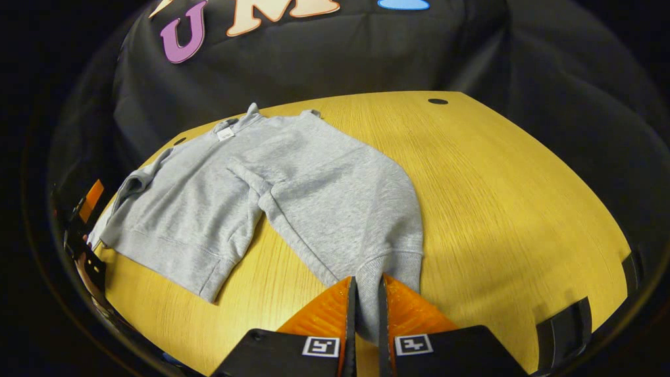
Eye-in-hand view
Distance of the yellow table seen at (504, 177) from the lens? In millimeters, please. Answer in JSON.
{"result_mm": 220}
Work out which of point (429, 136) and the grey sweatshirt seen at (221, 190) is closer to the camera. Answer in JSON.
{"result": "grey sweatshirt seen at (221, 190)"}
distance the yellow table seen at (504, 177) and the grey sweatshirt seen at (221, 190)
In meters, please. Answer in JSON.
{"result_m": 0.406}
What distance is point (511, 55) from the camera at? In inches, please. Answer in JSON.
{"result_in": 16.3}
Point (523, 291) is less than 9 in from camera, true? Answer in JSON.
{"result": true}
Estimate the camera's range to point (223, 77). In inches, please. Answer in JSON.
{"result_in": 23.8}
